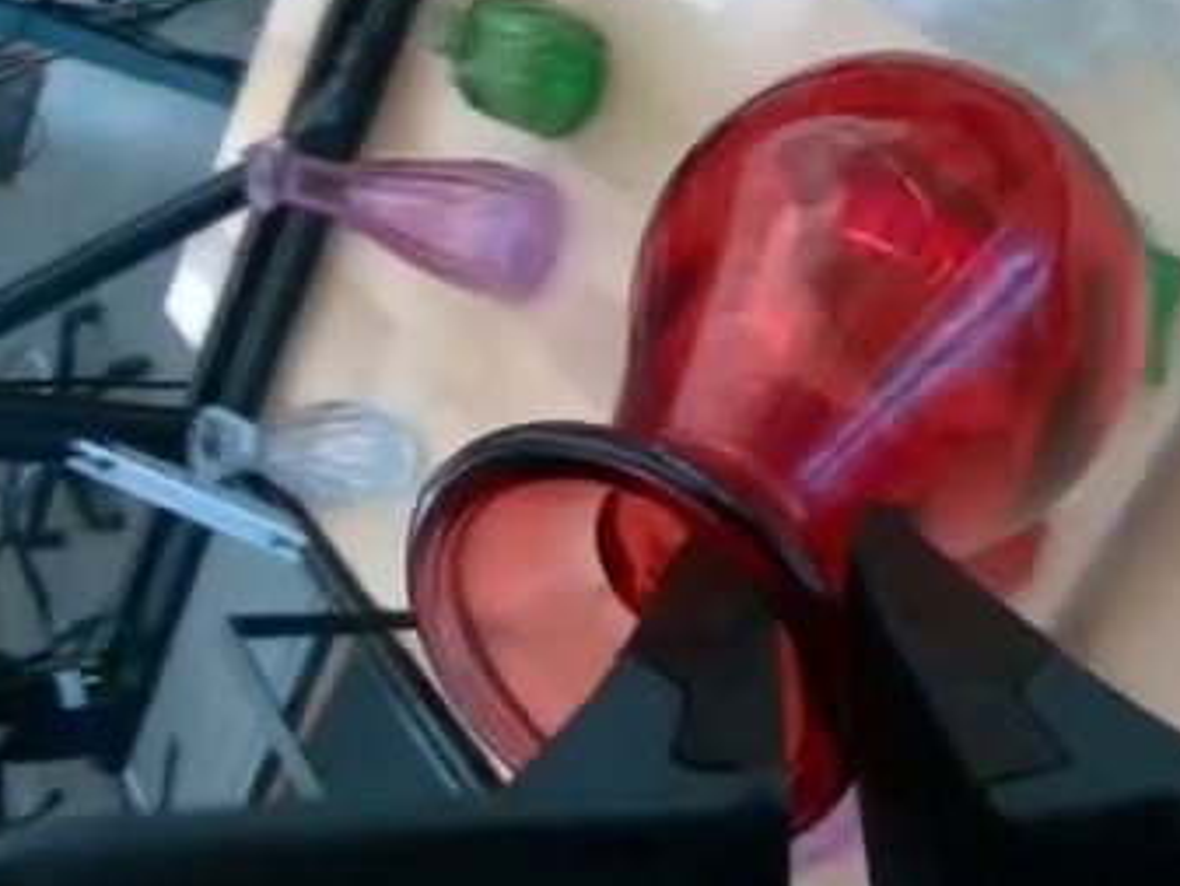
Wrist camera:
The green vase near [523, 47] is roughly 0.06 m across.
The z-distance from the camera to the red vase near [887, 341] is 0.12 m.
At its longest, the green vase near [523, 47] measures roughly 0.08 m.
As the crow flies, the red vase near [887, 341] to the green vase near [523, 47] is 0.47 m.
